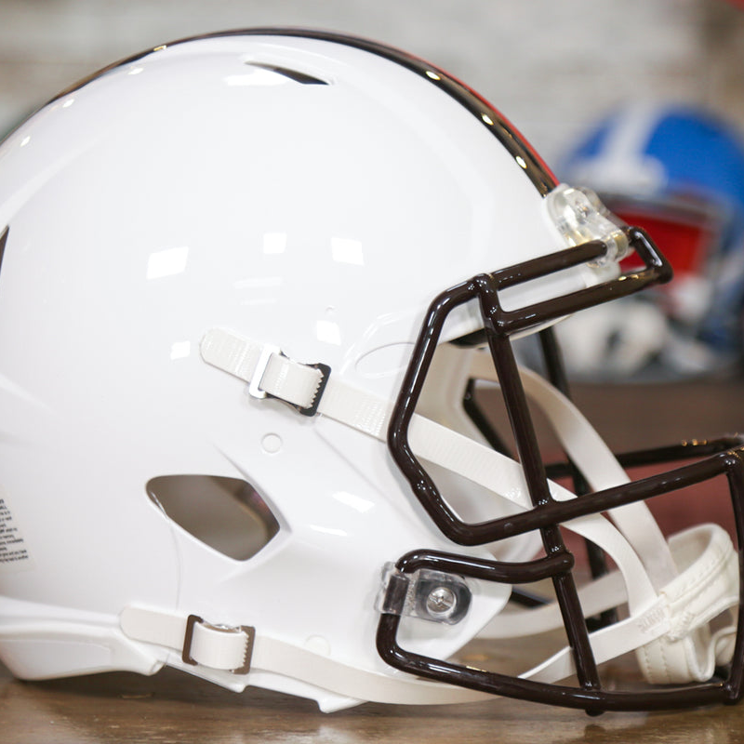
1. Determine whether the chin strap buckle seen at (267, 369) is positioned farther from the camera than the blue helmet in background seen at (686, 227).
no
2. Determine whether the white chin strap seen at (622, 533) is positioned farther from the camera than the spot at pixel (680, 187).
no
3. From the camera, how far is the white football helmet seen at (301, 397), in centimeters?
59.4 cm
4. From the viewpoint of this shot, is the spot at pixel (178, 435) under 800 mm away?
yes
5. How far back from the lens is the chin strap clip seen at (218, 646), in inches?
23.9 in
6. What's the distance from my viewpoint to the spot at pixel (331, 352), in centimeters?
60.1 cm
